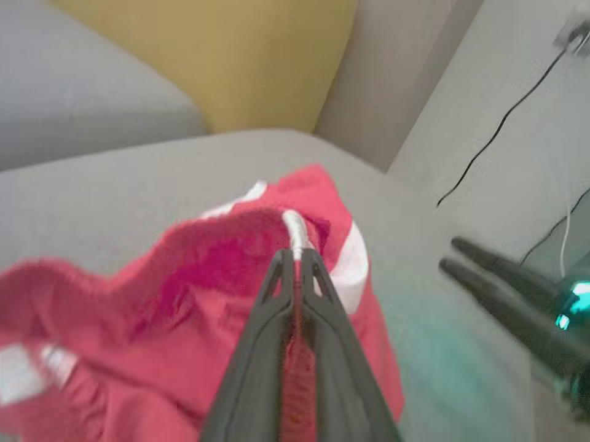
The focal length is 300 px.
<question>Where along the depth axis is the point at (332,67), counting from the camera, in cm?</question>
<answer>78.6</answer>
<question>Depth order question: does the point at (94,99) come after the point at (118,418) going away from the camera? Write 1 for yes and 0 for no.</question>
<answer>1</answer>
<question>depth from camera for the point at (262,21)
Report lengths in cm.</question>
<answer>53.8</answer>
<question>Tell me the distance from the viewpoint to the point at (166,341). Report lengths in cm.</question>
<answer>15.5</answer>
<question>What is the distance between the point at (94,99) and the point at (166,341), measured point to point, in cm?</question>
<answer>46.4</answer>
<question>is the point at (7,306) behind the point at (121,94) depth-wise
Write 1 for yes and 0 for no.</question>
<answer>0</answer>
